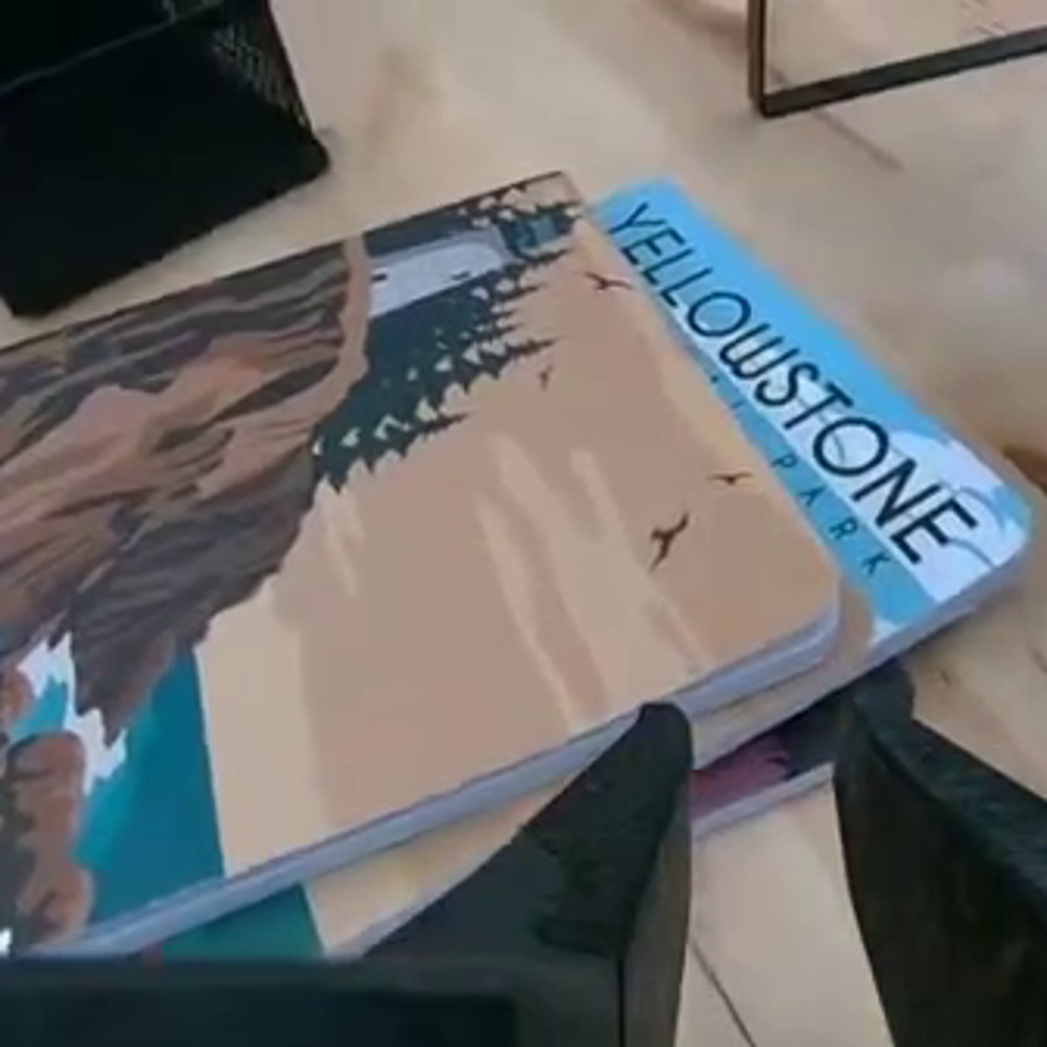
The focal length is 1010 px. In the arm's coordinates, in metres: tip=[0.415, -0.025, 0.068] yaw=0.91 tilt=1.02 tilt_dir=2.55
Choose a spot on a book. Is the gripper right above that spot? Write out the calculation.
Book: at (166, 602)
Spot straight below the gripper: (777, 949)
Gap right in the picture ≈ -0.105 m
Gap up in the picture ≈ 0.052 m
Picture right, in the arm's axes = (cos(yaw), sin(yaw)) = (cos(0.91), sin(0.91)) = (0.614, 0.790)
Picture up, in the arm's axes = (-sin(yaw), cos(yaw)) = (-0.790, 0.614)
Move = gap right × picture right + gap up × picture up = -0.105 × (0.614, 0.790) + 0.052 × (-0.790, 0.614) = (-0.106, -0.051) m
Target = tip + move = (0.415, -0.025) + (-0.106, -0.051) = (0.309, -0.076) m
Distance to move = √((-0.106)² + (-0.051)²) = 0.118 m
Lined up (within 0.02 m)? 0.118 ≥ 0.02, so no
